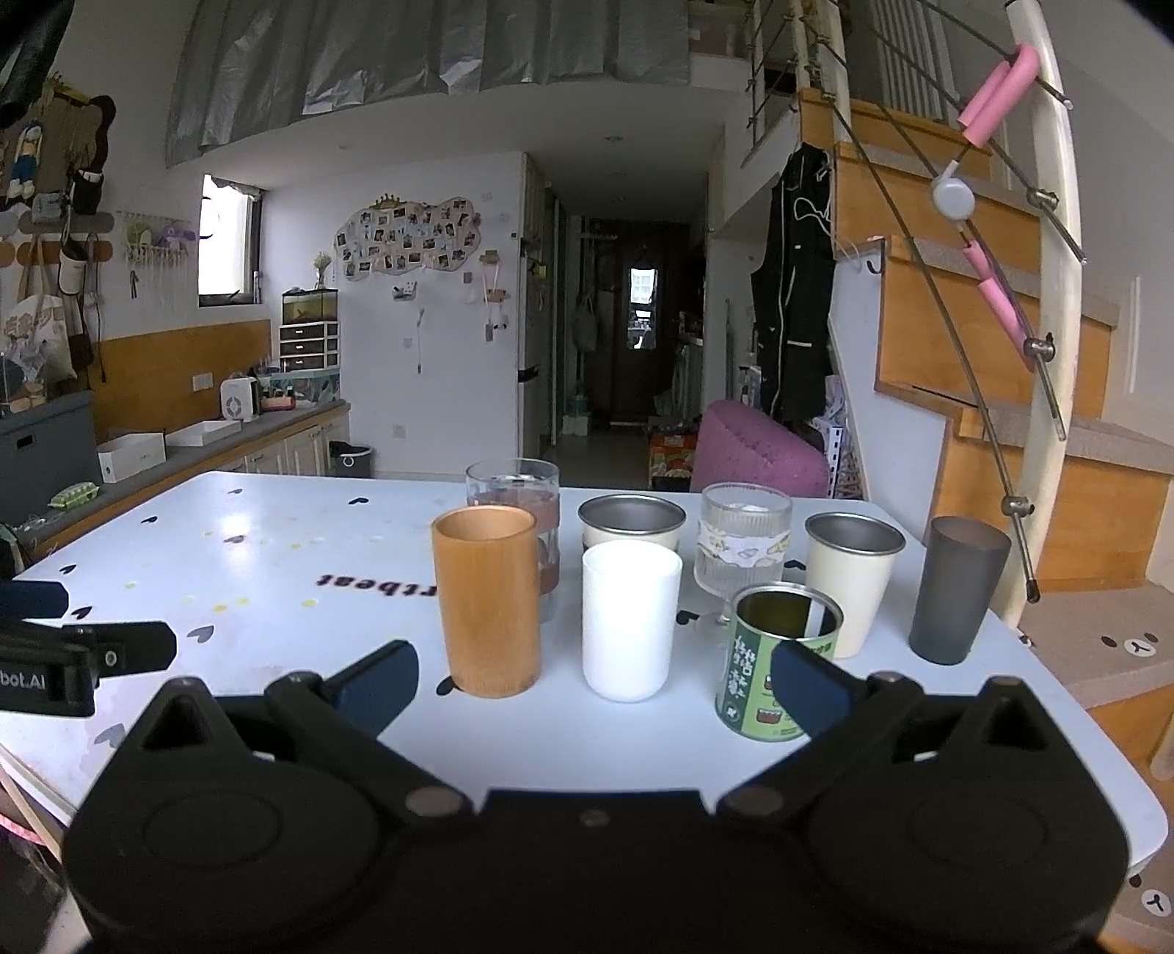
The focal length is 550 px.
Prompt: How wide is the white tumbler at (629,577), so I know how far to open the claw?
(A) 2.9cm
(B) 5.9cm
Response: B

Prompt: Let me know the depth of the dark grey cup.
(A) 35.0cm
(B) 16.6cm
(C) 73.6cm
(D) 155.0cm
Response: A

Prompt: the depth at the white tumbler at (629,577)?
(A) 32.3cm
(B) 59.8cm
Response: A

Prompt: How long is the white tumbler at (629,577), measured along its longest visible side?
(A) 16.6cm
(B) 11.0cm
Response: B

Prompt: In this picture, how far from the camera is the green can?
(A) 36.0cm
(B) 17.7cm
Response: A

